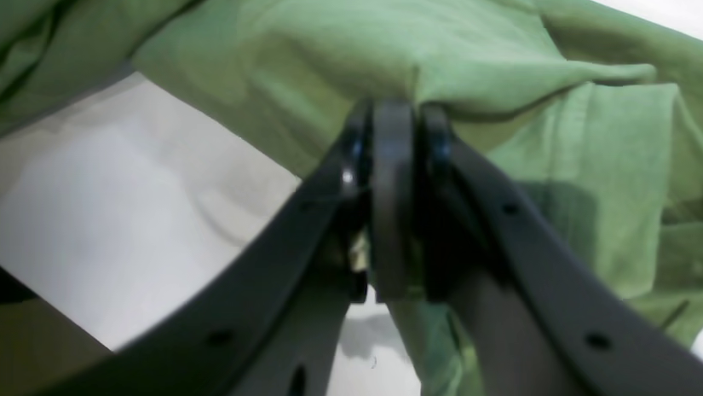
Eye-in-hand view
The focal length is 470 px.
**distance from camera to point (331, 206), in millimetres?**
85

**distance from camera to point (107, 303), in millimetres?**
355

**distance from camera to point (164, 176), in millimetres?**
320

